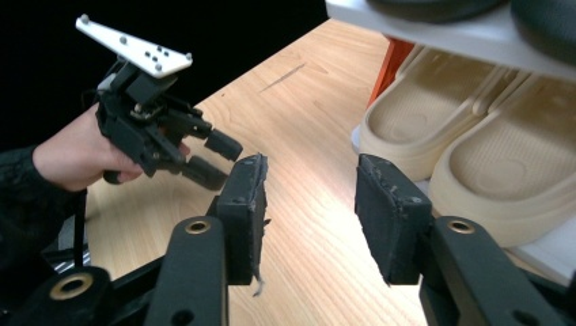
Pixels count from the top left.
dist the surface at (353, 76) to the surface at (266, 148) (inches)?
6.6
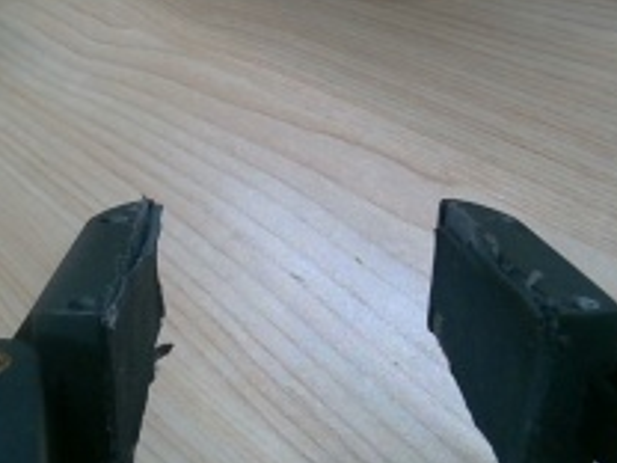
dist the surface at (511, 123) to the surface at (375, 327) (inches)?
2.9
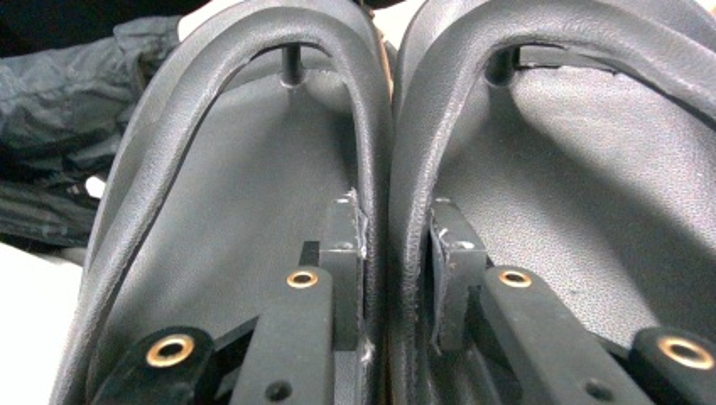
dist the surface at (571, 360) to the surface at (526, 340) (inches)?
0.3
